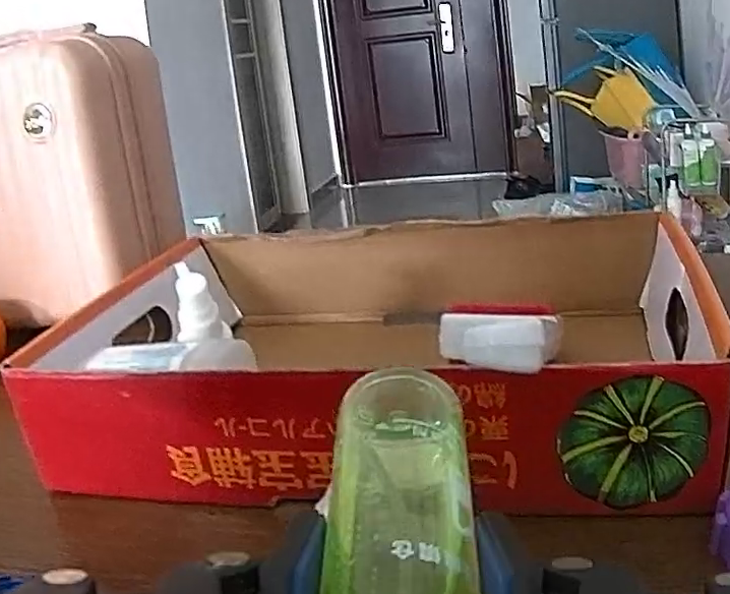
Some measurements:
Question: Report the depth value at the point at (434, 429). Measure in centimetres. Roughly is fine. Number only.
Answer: 14

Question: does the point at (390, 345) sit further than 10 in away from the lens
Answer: Yep.

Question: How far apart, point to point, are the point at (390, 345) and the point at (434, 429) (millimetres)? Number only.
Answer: 338

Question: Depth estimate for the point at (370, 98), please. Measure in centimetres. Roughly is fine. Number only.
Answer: 480

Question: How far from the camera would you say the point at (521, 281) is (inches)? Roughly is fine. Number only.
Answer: 19

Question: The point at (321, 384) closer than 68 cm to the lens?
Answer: Yep.

